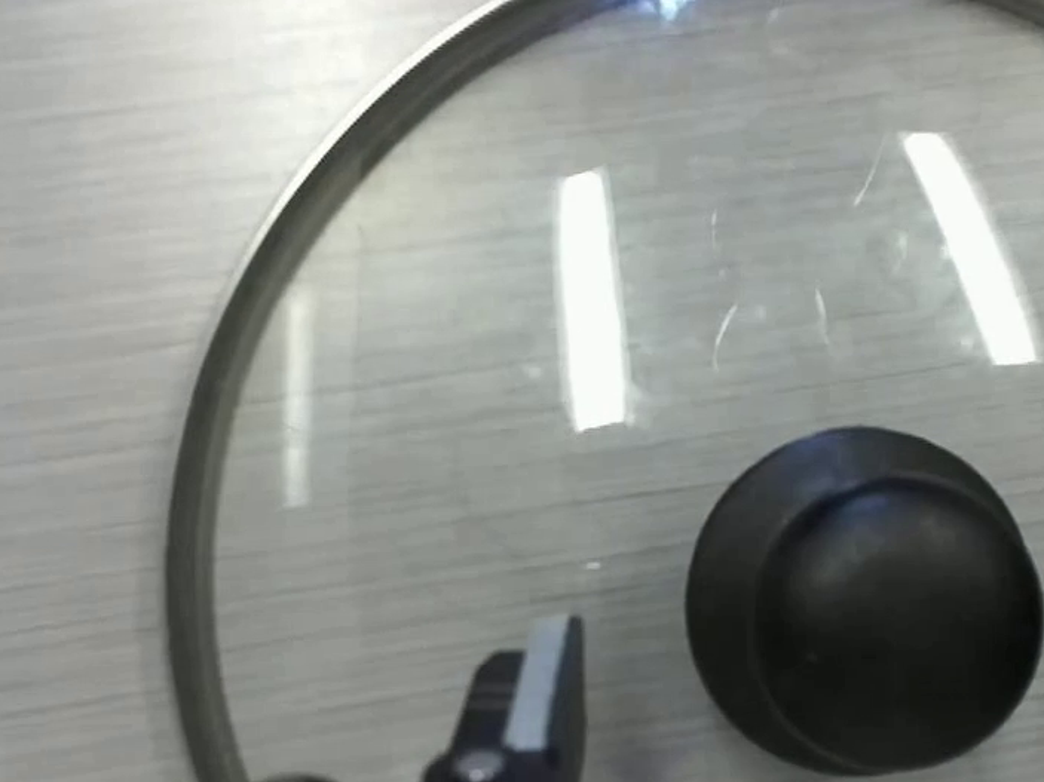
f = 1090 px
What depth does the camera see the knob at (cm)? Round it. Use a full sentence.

From the lens, the knob is about 17 centimetres away.

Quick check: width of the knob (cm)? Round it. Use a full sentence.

The breadth of the knob is about 6 centimetres.

